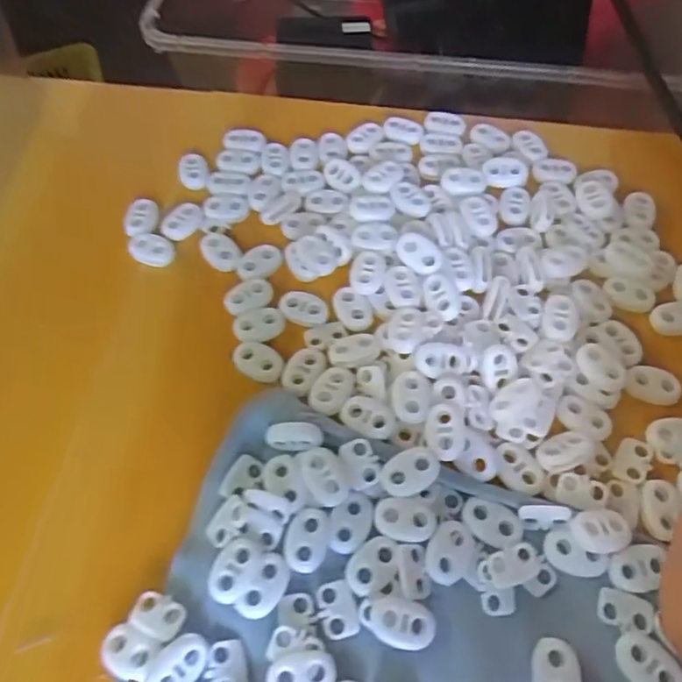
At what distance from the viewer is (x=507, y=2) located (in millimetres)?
427

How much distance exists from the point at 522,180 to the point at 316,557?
202 millimetres

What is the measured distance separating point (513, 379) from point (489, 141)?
141 mm

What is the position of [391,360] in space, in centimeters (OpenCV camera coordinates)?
(2.1, 0.8, 25.1)

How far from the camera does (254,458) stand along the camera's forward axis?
9.06 inches

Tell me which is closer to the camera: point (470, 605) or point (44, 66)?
point (470, 605)

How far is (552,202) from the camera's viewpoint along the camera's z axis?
0.290 m

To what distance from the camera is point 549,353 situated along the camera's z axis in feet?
0.804

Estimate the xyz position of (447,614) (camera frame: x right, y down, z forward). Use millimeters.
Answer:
(37, 95, 205)

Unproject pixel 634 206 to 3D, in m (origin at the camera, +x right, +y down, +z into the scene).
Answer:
(0.143, -0.065, 0.288)

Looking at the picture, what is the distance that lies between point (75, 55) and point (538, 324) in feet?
2.893

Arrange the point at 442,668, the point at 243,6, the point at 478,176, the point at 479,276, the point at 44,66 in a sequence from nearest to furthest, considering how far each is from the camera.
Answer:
the point at 442,668 < the point at 479,276 < the point at 478,176 < the point at 243,6 < the point at 44,66

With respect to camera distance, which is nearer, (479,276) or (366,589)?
(366,589)

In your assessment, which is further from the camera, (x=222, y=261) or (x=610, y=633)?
(x=222, y=261)

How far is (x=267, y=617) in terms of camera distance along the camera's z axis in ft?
0.671

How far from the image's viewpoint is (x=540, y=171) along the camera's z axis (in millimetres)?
302

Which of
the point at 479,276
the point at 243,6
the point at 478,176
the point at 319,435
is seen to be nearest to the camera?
the point at 319,435

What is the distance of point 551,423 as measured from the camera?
0.235 meters

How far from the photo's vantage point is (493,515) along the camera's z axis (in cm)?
21.8

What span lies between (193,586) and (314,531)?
47 mm

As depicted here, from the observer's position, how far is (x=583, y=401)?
240 mm

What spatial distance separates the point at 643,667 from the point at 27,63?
1.030 metres

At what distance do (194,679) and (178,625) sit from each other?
0.69 inches
